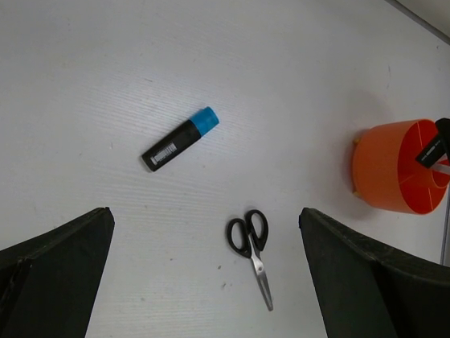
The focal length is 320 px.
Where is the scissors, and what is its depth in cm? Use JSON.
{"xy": [254, 243], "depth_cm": 44.1}
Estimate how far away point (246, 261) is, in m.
0.441
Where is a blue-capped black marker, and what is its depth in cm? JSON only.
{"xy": [204, 121], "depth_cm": 38.5}
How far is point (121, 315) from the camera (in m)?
0.361
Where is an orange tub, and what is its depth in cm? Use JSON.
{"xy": [391, 181], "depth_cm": 45.5}
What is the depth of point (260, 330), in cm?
45.9
